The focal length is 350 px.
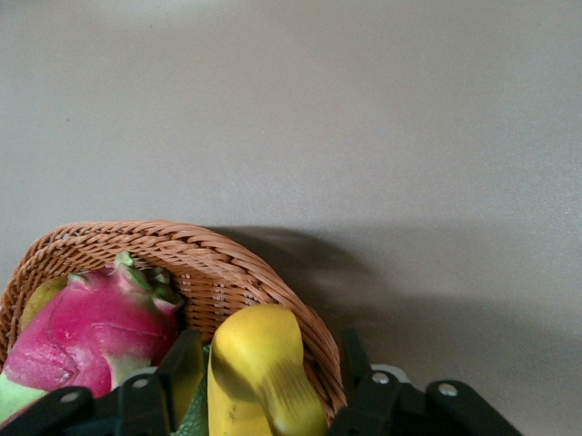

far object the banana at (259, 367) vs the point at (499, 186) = the point at (499, 186)
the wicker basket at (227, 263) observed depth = 190 mm
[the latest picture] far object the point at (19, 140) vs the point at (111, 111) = the point at (19, 140)
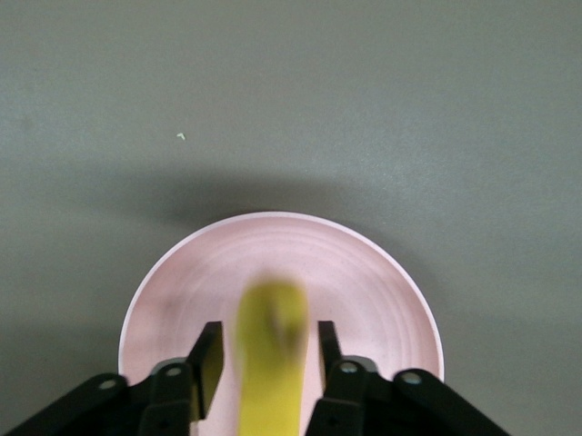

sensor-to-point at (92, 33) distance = 227 mm
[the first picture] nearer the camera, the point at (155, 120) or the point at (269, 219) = the point at (269, 219)
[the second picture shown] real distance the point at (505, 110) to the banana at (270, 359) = 209 mm
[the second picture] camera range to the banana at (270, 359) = 205 mm
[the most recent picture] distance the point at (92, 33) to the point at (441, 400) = 277 mm
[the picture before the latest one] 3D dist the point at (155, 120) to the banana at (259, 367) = 259 mm
